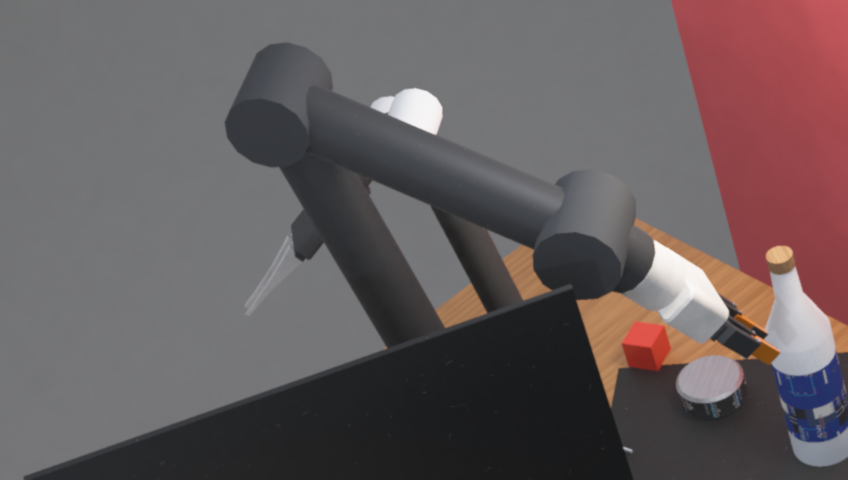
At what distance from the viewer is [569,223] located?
7.282 feet

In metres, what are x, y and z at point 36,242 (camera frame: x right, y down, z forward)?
(-0.911, 0.006, 5.117)

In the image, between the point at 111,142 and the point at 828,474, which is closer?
the point at 828,474

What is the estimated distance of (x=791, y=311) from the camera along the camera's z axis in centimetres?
246.2

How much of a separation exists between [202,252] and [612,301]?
2.106 m

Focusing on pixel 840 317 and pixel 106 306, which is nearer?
pixel 840 317

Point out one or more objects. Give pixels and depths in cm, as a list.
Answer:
- can (711, 387): 269.1 cm
- cube (646, 346): 277.2 cm

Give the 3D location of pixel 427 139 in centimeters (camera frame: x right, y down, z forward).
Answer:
(0.4, -10.6, 229.7)

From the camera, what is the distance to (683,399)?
8.860ft

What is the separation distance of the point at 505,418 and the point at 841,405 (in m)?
0.501

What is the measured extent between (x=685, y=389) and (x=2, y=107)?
3.314 meters

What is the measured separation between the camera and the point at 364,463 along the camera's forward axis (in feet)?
7.367

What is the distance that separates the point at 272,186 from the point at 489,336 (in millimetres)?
2877

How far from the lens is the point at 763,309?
9.288 feet

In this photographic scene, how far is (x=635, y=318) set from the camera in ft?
9.477

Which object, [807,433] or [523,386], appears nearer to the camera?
[523,386]

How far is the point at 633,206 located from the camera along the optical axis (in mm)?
2283

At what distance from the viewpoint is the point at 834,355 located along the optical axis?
2.507m
